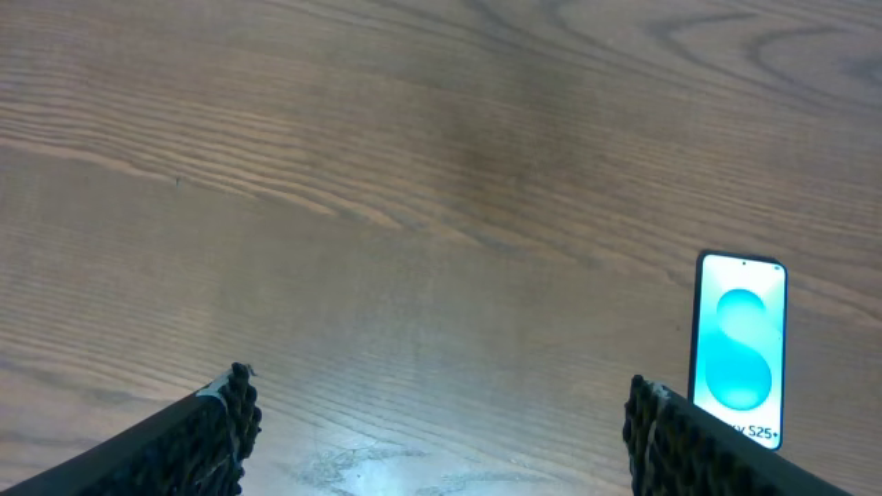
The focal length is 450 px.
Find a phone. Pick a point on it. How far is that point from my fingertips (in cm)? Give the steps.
Where the fingertips would meet: at (440, 406), depth ≈ 9.5 cm
Phone: at (739, 312), depth ≈ 38.0 cm
Ahead = object depth - fingertip depth = 38.0 - 9.5 = 28.5 cm
Right of the fingertips ≈ 25.3 cm
Down from the fingertips ≈ 2.1 cm
Straight-line distance = sqrt(ahead^2 + right^2 + down^2) = sqrt(28.5^2 + 25.3^2 + 2.1^2) = 38.2 cm
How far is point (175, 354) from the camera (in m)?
0.384
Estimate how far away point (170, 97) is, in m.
0.427
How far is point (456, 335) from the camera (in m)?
0.386
